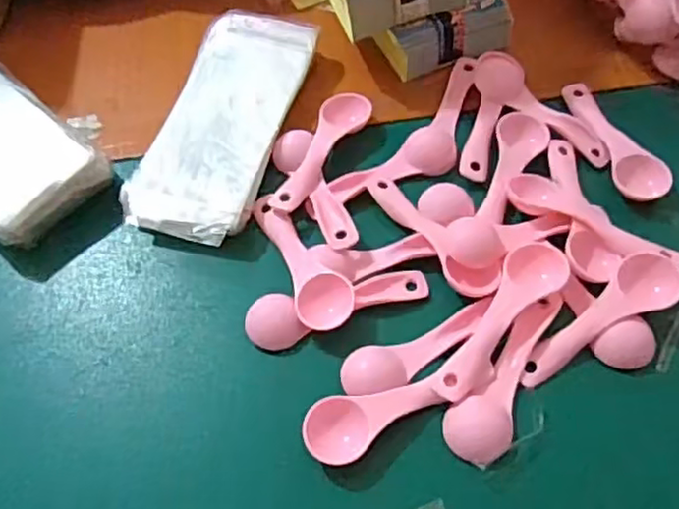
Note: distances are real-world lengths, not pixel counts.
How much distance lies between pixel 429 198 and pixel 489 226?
4.9 cm

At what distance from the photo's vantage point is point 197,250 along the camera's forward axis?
447 mm

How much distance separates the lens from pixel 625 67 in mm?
505

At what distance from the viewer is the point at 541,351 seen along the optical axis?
1.279 feet

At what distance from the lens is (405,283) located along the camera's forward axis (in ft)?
1.376

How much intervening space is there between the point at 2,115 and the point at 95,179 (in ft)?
0.284

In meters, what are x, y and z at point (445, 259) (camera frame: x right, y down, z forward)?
(0.065, 0.003, 0.414)

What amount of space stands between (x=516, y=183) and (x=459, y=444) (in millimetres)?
177

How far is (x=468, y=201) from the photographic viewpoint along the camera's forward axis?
0.451 meters

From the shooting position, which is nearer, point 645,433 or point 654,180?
point 645,433

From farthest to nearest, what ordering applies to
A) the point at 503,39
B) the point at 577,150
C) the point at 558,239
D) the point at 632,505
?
the point at 503,39, the point at 577,150, the point at 558,239, the point at 632,505

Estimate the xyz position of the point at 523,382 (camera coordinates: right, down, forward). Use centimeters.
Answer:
(10.4, 7.3, 38.4)

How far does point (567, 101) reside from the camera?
1.612ft

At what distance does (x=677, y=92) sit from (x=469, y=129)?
157 mm

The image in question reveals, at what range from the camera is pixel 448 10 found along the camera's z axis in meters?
0.489

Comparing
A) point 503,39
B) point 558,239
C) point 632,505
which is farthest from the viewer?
point 503,39

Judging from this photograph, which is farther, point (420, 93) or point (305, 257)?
point (420, 93)

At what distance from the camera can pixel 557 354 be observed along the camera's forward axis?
38.8cm

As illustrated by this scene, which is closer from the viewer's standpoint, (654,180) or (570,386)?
(570,386)

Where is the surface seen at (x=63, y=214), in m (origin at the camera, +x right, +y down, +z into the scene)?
(-0.185, -0.027, 0.448)

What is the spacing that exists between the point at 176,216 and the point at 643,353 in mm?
296

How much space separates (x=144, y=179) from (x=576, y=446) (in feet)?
1.035

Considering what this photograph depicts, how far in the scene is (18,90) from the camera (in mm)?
485
